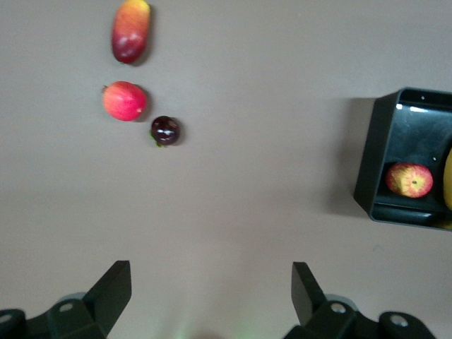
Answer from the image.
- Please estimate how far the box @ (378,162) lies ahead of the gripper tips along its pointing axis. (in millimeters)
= 342
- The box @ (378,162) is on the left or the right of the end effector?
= right
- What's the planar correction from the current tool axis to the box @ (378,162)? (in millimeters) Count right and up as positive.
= 285, 51
